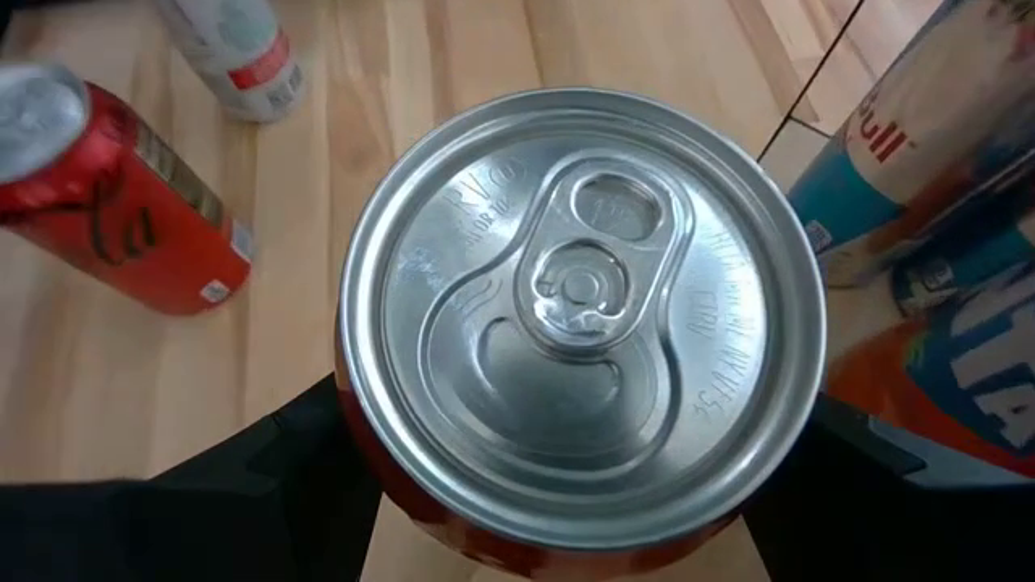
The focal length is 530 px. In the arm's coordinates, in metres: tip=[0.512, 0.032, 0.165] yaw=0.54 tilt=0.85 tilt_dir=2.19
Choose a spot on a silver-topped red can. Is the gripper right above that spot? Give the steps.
Silver-topped red can: at (579, 338)
Where the gripper would land: (563, 375)
Error right in the image ≈ 0.002 m
Error up in the image ≈ -0.010 m (measured parallel to the ground, though from here the point appears above the landing spot)
Image right, in the arm's axes = (cos(yaw), sin(yaw)) = (cos(0.54), sin(0.54)) = (0.858, 0.514)
Image up, in the arm's axes = (-sin(yaw), cos(yaw)) = (-0.514, 0.858)
Move = error right * image right + error up * image up = 0.002 * (0.858, 0.514) + (-0.010) * (-0.514, 0.858) = (0.007, -0.008) m
Goal = tip + move = (0.512, 0.032) + (0.007, -0.008) = (0.519, 0.024) m
Length of the move = sqrt(0.007^2 + (-0.008)^2) = 0.011 m
Lined up (within 0.02 m)? 0.011 < 0.02, so yes
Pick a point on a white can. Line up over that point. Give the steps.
White can: at (228, 34)
Where the gripper would land: (563, 375)
Error right in the image ≈ -0.170 m
Error up in the image ≈ 0.213 m
Image right, in the arm's axes = (cos(yaw), sin(yaw)) = (cos(0.54), sin(0.54)) = (0.858, 0.514)
Image up, in the arm's axes = (-sin(yaw), cos(yaw)) = (-0.514, 0.858)
Move = error right * image right + error up * image up = -0.170 * (0.858, 0.514) + 0.213 * (-0.514, 0.858) = (-0.255, 0.095) m
Goal = tip + move = (0.512, 0.032) + (-0.255, 0.095) = (0.257, 0.127) m
Length of the move = sqrt((-0.255)^2 + 0.095^2) = 0.272 m
Already lined up (within 0.02 m)? 0.272 >= 0.02, so no
